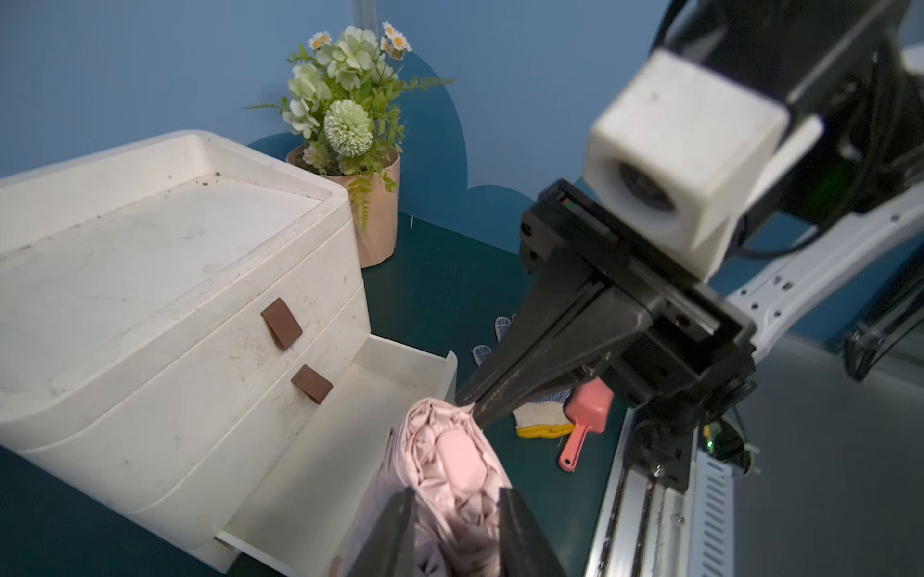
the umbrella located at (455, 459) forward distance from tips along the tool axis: 0.7 cm.
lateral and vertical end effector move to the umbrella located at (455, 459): Left: 0.0 cm, then up: 0.5 cm.
